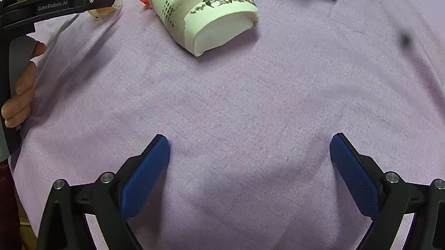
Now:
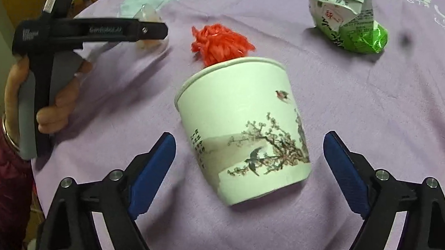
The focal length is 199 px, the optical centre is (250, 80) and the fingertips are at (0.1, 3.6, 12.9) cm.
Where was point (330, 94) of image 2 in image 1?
[287, 30]
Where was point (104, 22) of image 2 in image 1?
out of view
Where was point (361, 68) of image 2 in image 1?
[321, 5]
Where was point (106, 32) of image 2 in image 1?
[53, 8]
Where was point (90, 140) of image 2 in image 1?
[55, 120]
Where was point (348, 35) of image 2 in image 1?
out of view
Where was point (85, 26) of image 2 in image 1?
[33, 7]
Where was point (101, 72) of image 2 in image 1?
[61, 51]
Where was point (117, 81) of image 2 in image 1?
[76, 55]
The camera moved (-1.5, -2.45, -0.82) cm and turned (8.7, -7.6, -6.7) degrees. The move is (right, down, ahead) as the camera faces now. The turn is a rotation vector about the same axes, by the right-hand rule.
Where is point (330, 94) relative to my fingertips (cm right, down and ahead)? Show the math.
Same point in image 1: (287, 30)
Lens distortion: too large to triangulate
Depth by eye ≈ 16.5 cm
Right of the camera ≈ 7.0 cm
Down from the camera ≈ 1.3 cm
Offset = (right, down, depth) − fingertips = (7.0, 1.3, 16.5) − (0.1, 3.6, 12.9) = (6.9, -2.3, 3.6) cm
If I closed now, would that point be between the fingertips? no
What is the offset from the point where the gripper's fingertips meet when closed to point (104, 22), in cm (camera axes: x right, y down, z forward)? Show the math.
Same point in image 1: out of view, so can't triangulate
Depth by eye ≈ 12.1 cm
Right of the camera ≈ -11.5 cm
Down from the camera ≈ -4.6 cm
Offset = (right, down, depth) − fingertips = (-11.5, -4.6, 12.1) − (0.1, 3.6, 12.9) = (-11.6, -8.2, -0.8) cm
If I closed now, would that point be between the fingertips? no
